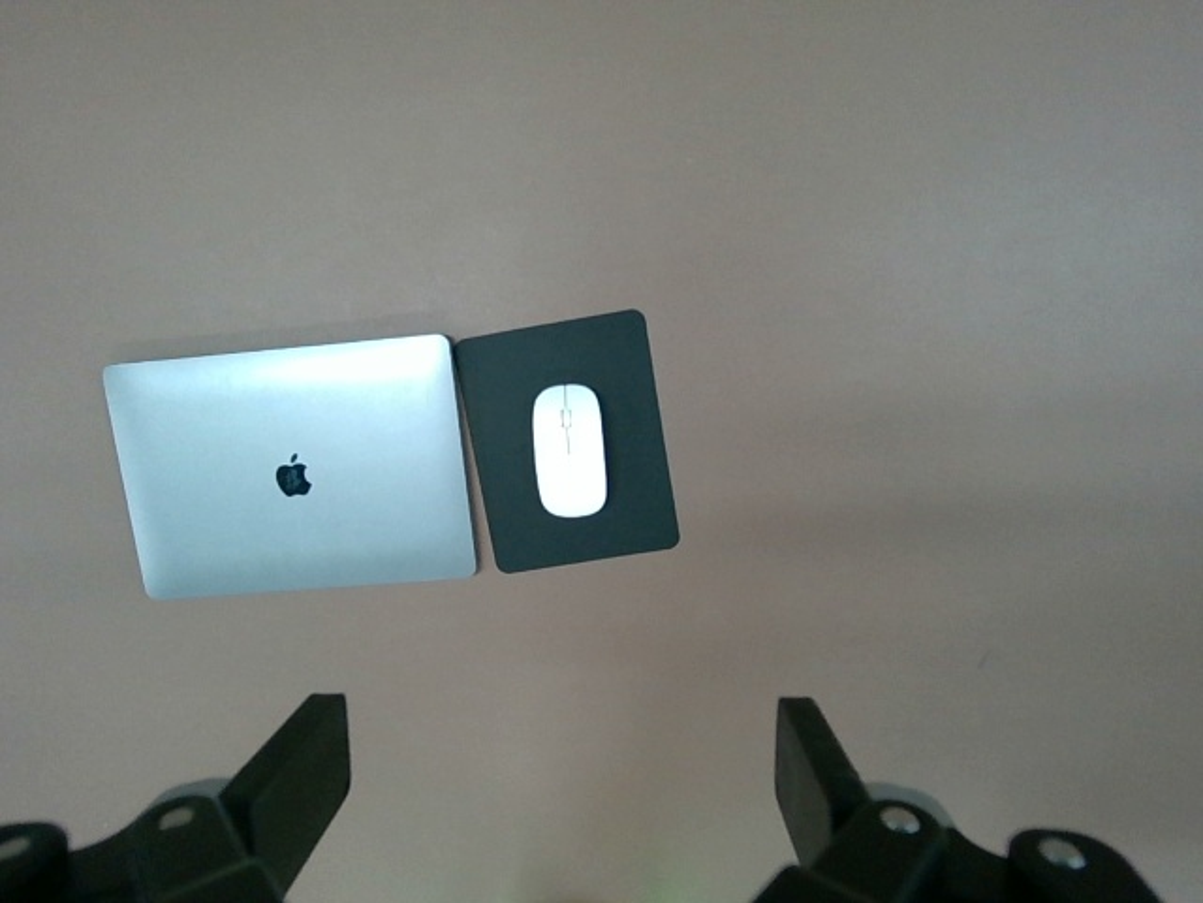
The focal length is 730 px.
In a horizontally flipped copy of this photo, which side would the white mouse be on compared with the silver laptop, left or right? -> left
Which of the silver laptop or the white mouse would leave more free room in a box after being packed? -> the white mouse
For a viewer looking at a mirror reflection of this photo, which item sits on the right-hand side, the silver laptop or the white mouse? -> the silver laptop
Would you advise leaving a smaller empty area for the silver laptop than for the white mouse on a desk? -> no
